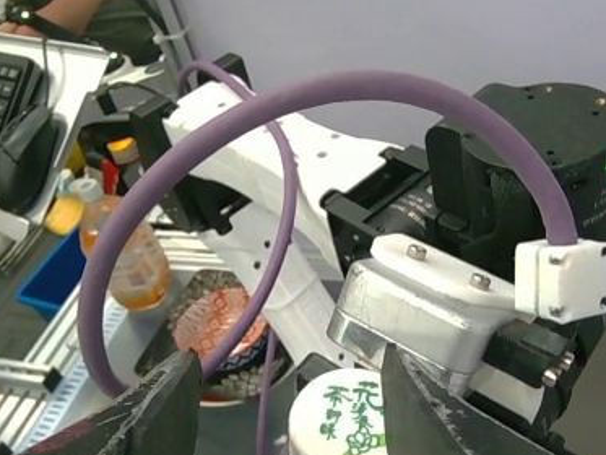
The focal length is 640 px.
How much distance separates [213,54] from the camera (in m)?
0.78

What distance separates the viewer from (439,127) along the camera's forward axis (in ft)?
0.81

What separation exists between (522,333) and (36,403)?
84.2 centimetres

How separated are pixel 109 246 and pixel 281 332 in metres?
0.40

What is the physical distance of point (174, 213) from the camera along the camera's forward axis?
522 mm

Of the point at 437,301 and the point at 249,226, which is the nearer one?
the point at 437,301

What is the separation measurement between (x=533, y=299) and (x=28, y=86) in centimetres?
60.2

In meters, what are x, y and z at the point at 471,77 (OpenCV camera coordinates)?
(0.179, -0.158, 0.686)

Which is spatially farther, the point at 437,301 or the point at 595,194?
the point at 595,194

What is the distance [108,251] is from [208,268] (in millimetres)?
813

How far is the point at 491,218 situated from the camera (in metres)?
0.23

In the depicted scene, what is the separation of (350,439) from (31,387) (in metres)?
0.83

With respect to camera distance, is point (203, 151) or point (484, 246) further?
point (484, 246)

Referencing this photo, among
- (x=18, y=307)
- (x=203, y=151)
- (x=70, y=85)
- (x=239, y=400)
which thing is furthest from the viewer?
(x=18, y=307)

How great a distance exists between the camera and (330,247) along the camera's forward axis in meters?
0.35

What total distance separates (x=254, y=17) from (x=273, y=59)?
52 mm

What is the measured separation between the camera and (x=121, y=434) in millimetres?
90

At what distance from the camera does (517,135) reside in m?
0.16

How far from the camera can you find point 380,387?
0.490ft

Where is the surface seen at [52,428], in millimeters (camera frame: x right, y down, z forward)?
(-328, 263, 815)

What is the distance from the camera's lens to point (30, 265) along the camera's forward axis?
8.011ft

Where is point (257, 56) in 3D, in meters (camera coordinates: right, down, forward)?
(-0.053, -0.198, 0.757)

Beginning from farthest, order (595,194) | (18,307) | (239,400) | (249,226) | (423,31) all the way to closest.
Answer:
1. (18,307)
2. (239,400)
3. (423,31)
4. (249,226)
5. (595,194)
